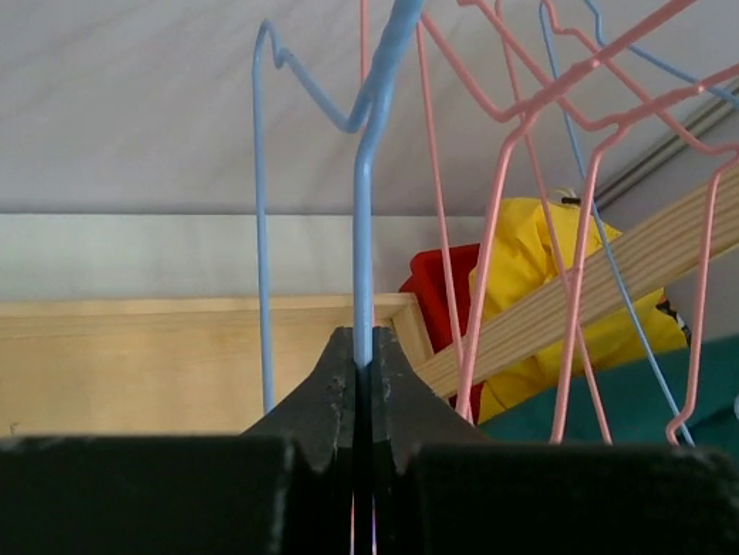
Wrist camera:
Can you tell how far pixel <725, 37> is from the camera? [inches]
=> 26.8 in.
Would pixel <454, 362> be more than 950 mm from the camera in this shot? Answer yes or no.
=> No.
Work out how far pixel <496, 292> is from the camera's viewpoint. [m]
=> 0.640 m.
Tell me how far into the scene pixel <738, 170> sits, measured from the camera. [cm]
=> 34.5 cm.
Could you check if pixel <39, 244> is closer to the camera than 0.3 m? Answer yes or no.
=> No.
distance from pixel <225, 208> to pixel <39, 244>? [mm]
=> 210 mm.
